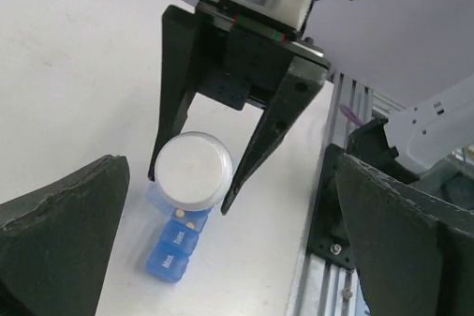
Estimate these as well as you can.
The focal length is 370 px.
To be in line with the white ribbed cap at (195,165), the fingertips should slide 0.021 m to the left.
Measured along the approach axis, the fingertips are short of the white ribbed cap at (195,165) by 0.034 m.
